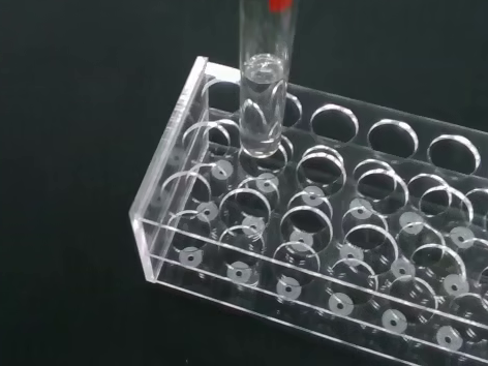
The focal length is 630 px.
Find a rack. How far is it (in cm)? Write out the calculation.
Location: (336, 221)
Edges: (318, 335), (378, 105)
Span in the image = sqrt((378 - 318)**2 + (335 - 105)**2) = 238 px
Real span ~ 10.8 cm
Distance = focal length * real span / span in the image = 630 * 10.8 / 238 = 28.6 cm
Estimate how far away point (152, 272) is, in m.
0.288
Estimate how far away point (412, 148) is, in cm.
33.1
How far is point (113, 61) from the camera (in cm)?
37.2
